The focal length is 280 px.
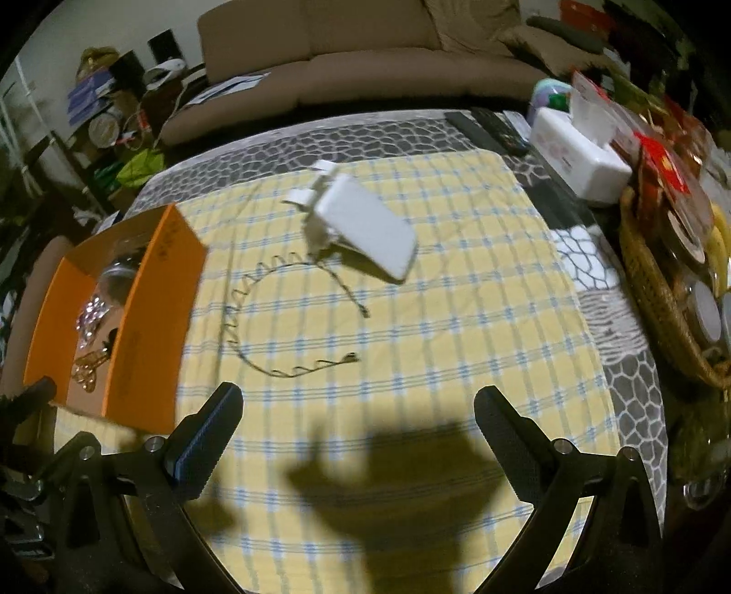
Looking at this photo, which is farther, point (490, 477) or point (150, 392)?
point (150, 392)

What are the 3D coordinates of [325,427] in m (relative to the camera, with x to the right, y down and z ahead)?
(-0.027, 0.103, 0.215)

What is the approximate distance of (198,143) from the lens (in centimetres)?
85.9

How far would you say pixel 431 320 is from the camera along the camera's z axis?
0.25 m

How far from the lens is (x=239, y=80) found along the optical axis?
2.792ft

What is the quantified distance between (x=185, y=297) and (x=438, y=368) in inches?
10.82

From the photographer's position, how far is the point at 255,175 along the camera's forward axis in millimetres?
414

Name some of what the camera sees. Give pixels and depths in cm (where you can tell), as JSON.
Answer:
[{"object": "white clip stand", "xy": [361, 224], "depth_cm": 24.4}, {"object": "wicker basket", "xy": [654, 293]}, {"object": "tissue box", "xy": [580, 156]}]

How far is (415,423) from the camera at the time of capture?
0.21m

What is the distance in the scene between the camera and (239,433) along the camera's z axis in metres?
0.22

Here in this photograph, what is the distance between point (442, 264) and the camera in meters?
0.28

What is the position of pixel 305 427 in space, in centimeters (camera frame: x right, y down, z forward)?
(-4.5, 10.5, 21.6)

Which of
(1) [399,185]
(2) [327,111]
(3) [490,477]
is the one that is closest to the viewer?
(3) [490,477]

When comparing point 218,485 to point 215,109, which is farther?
point 215,109

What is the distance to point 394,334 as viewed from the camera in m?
0.25

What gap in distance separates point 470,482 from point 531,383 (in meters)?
0.10

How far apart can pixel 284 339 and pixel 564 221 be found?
376 mm

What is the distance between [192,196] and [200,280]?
0.22 metres
